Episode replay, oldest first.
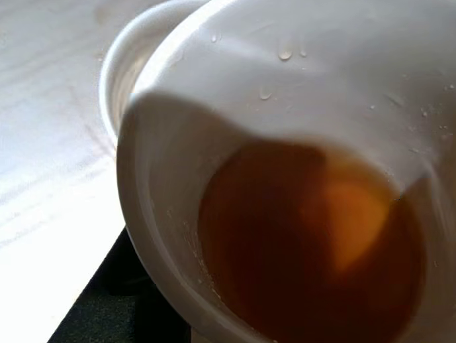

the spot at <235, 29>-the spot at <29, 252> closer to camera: spot at <235, 29>
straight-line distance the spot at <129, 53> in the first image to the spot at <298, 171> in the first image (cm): 12.6
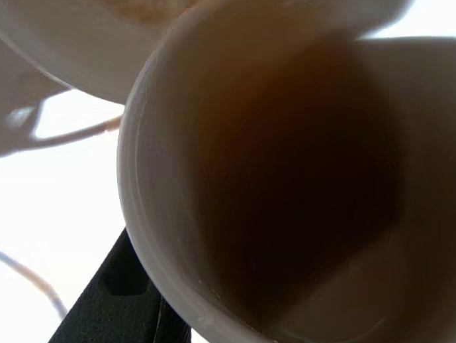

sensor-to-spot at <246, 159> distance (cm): 10.1
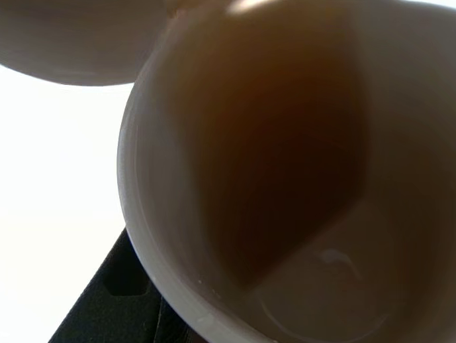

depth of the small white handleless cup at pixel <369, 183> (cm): 13.1
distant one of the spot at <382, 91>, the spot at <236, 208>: spot at <236, 208>
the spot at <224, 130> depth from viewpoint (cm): 10.5
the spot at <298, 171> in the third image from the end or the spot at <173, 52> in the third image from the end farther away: spot at <298, 171> in the third image from the end
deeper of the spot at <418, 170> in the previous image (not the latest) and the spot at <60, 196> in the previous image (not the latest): spot at <60, 196> in the previous image (not the latest)
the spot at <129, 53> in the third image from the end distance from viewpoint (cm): 20.1
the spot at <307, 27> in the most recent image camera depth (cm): 9.2
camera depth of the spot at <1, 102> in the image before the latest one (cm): 19.3
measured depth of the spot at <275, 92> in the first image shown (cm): 8.8
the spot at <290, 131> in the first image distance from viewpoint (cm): 9.7
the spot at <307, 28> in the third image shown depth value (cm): 9.3
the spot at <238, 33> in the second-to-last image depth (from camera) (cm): 7.8
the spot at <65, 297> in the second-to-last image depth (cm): 26.9
